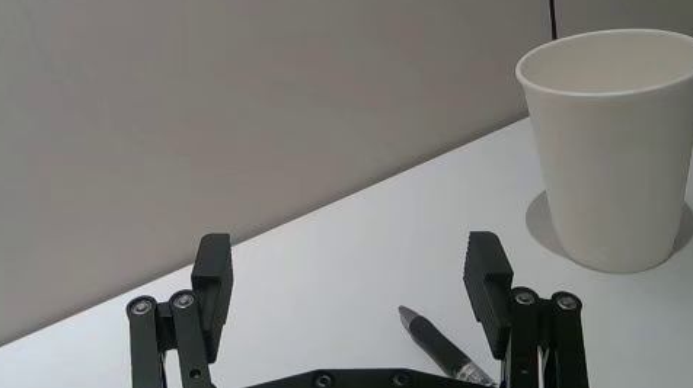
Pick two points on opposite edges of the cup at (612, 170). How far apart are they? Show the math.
True size ≈ 13.3 cm
Opposite edges: (612, 29), (612, 272)
Size in pixels = 272 - 29 = 243 px
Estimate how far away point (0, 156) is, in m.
0.346
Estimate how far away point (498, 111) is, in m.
0.489
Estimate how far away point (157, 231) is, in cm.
40.4
